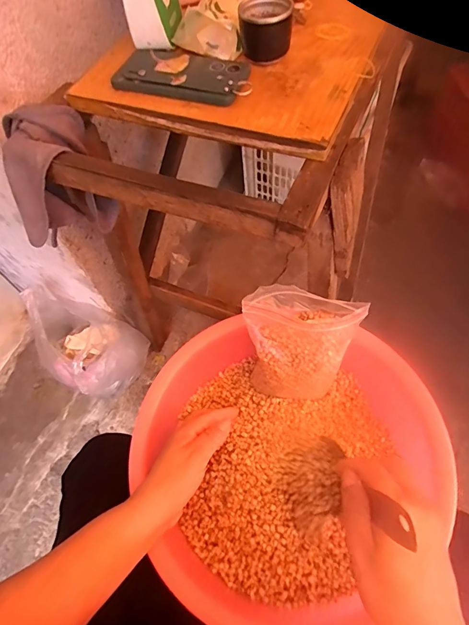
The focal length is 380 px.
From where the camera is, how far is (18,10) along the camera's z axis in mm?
509

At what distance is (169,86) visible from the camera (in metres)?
0.462

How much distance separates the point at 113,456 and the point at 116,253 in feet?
1.198

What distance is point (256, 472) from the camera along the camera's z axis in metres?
0.390

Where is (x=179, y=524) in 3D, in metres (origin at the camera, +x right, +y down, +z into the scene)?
(-0.060, 0.233, 0.417)

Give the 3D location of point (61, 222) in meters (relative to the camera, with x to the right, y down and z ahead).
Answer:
(-0.246, -0.128, 0.540)

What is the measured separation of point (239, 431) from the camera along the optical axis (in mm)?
427

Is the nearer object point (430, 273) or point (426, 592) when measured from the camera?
point (426, 592)

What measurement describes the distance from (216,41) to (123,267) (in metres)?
0.418

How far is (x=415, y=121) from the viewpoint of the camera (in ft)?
4.654

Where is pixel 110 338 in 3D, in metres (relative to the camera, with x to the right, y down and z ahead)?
(-0.283, 0.060, 0.866)

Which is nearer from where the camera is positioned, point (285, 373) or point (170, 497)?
point (170, 497)

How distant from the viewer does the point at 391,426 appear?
45.9cm

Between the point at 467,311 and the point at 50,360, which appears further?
the point at 467,311

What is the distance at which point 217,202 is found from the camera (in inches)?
15.60

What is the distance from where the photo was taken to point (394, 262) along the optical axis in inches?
44.93

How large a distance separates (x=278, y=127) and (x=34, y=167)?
0.944ft

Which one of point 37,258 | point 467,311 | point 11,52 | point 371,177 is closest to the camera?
point 11,52

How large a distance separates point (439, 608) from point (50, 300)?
913 millimetres

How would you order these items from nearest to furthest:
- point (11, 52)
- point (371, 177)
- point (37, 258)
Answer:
point (11, 52) → point (371, 177) → point (37, 258)

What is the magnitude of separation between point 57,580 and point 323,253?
0.456m

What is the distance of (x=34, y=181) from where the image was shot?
1.501 ft

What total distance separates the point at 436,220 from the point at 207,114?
101.3 centimetres
